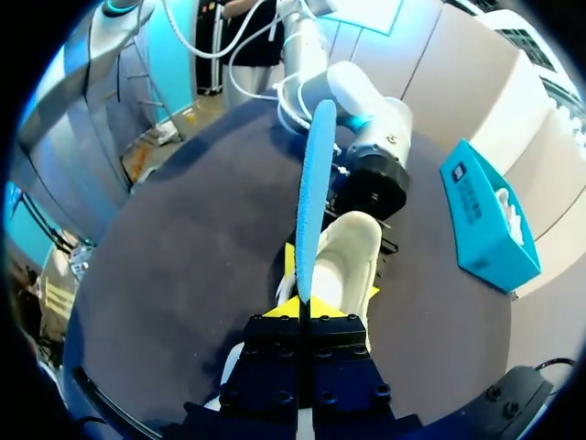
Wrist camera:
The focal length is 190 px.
Q1. From this vantage point, how far off is the spot at (276, 233)?
A1. About 26.9 cm

Q2. What's the range from the camera to the spot at (189, 113)?
A2. About 173.2 cm

Q3. between the spot at (180, 83) and the spot at (356, 237) which is further from camera
A3. The spot at (180, 83)

Q4. From this vantage point, how far off is the spot at (207, 302)?
A4. About 19.9 cm

